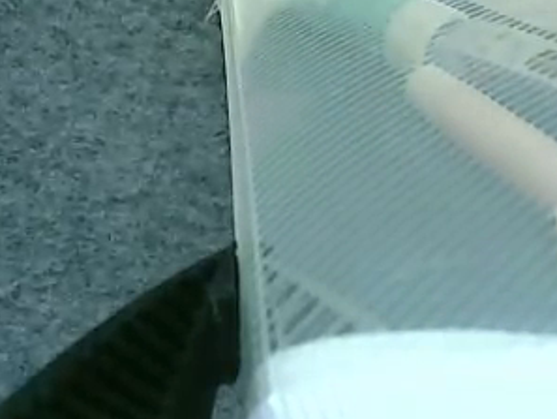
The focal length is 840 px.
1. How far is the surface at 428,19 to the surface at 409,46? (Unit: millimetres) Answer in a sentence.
The distance of the surface at 428,19 from the surface at 409,46 is about 16 millimeters.
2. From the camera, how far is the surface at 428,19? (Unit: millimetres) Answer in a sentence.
As far as I can tell, the surface at 428,19 is 278 millimeters from the camera.
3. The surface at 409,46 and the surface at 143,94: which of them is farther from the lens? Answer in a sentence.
Of the surface at 409,46 and the surface at 143,94, the camera is farther from the surface at 143,94.
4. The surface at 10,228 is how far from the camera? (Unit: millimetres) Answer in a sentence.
From the lens, the surface at 10,228 is about 314 millimeters away.
